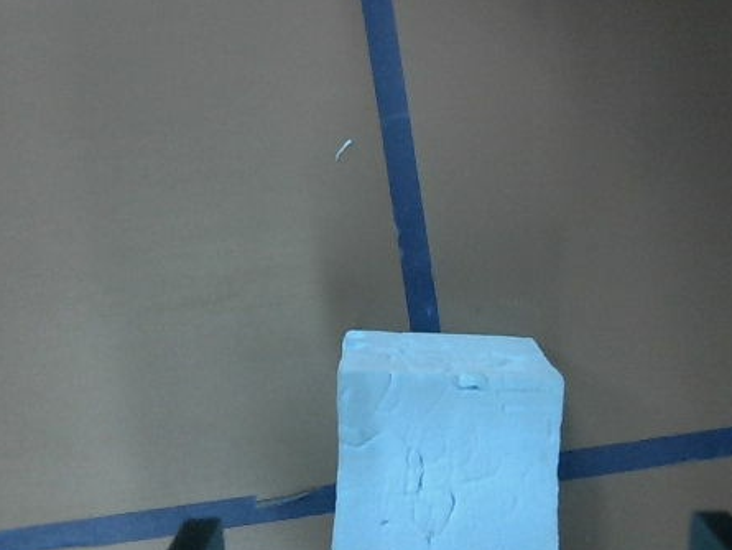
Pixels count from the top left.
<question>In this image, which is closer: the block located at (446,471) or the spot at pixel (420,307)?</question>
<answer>Closer: the block located at (446,471)</answer>
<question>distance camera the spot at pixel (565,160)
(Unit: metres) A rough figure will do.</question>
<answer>It's about 0.24 m away.</answer>
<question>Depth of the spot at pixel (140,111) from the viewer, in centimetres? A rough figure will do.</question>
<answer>About 25 cm.</answer>
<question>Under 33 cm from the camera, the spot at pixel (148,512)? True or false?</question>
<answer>true</answer>
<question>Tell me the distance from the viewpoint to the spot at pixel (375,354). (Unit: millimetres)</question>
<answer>About 214 mm.</answer>
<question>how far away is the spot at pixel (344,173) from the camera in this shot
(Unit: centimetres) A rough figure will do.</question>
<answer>It's roughly 24 cm from the lens.</answer>
